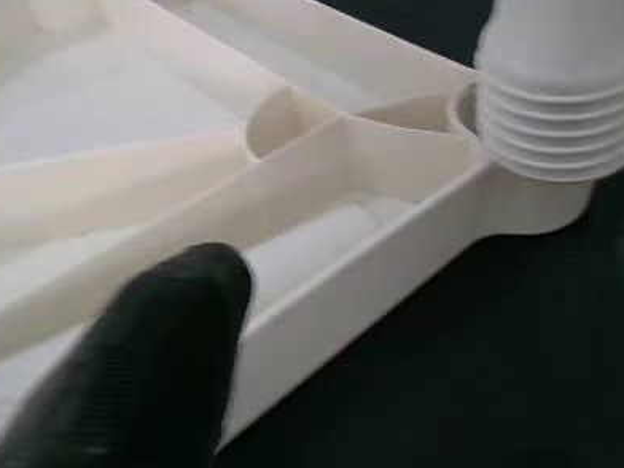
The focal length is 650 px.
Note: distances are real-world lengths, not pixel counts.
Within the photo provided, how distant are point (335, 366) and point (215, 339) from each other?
4.17 inches

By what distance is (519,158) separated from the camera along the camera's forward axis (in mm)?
177

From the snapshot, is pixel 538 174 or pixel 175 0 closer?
pixel 538 174

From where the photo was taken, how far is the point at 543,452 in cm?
16.1

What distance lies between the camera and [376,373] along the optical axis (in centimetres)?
18.4

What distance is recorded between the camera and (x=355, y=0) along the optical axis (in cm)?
35.5

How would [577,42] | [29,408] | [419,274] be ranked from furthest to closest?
[419,274]
[577,42]
[29,408]

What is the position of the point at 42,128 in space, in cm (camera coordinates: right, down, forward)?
(-11.5, -4.6, 29.2)

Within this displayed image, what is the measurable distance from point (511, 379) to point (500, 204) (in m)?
0.056

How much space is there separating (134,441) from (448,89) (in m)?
0.189

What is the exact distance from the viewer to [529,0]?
15.1 centimetres

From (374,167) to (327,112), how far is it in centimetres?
2.6

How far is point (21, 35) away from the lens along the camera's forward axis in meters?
0.340

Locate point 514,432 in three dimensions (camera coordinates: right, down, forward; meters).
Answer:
(0.052, 0.051, 0.166)

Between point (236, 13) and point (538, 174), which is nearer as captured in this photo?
point (538, 174)

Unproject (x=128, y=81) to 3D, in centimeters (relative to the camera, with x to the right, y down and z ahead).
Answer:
(-8.6, -7.3, 31.6)

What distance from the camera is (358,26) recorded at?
280mm

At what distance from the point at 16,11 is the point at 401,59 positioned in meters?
0.204

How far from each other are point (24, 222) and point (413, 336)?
13.6 centimetres

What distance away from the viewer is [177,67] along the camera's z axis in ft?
1.036

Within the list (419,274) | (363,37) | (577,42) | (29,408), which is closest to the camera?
(29,408)

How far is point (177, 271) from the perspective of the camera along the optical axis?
0.292 feet

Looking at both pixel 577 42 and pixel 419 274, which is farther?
pixel 419 274
